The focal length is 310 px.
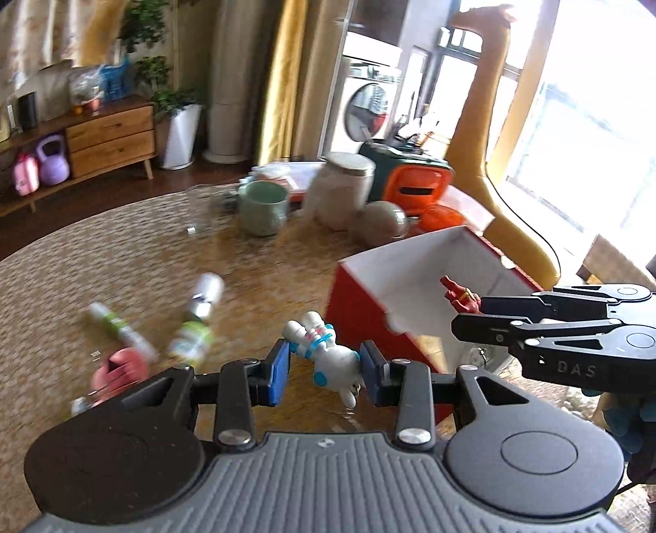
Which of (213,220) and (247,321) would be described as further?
(213,220)

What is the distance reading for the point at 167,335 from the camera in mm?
351

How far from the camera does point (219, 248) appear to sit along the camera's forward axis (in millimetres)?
491

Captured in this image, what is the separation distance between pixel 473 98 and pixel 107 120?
1659 millimetres

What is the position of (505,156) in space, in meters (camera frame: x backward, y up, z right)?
(-1.054, 0.482, 0.750)

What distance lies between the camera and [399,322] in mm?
435

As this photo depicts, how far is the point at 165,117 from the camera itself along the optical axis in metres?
1.357

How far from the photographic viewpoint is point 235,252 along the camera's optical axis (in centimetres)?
49.2

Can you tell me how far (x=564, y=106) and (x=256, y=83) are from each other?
236.6 centimetres

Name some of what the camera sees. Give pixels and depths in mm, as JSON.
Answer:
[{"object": "woven table", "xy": [122, 254], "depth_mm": 436}, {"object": "yellow chair", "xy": [470, 150], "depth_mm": 957}, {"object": "red box", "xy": [361, 307], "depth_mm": 336}, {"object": "green mug", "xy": [262, 206], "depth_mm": 478}, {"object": "lidded jar", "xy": [342, 188], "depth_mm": 522}]

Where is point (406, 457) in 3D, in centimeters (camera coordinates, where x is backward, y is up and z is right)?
(-5.2, -3.8, 1.6)

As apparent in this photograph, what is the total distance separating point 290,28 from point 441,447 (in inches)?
71.18

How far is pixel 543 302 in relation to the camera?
193 millimetres

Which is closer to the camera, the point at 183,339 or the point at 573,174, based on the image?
the point at 183,339

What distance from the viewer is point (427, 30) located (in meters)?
1.898

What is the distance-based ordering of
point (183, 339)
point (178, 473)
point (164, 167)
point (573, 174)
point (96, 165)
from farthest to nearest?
point (573, 174) → point (164, 167) → point (96, 165) → point (183, 339) → point (178, 473)

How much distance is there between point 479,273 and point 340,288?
27.4 cm

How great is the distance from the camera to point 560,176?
195.6 centimetres
